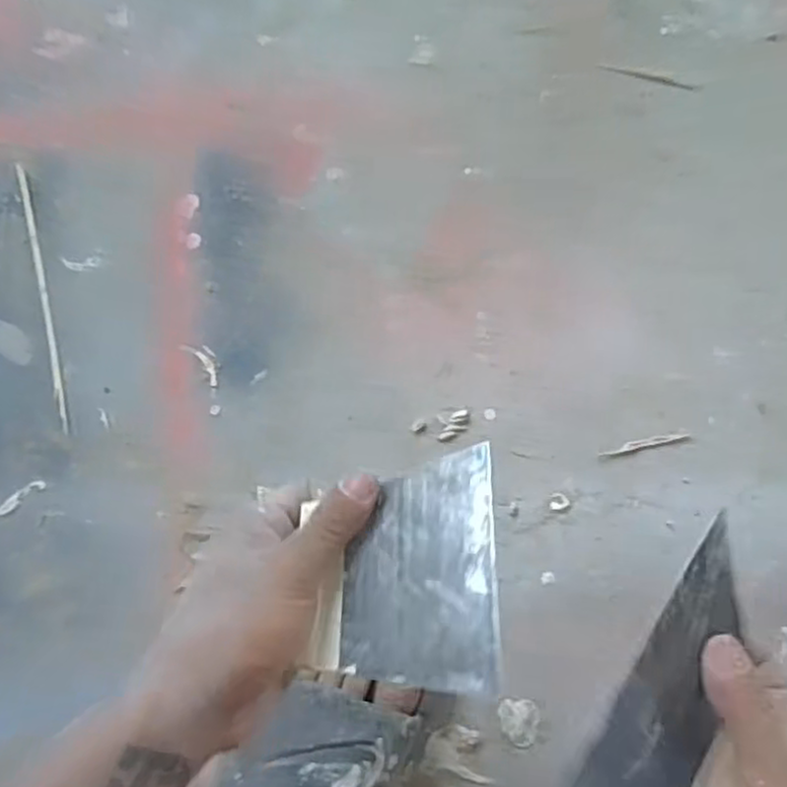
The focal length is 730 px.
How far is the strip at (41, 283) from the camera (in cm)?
57.4
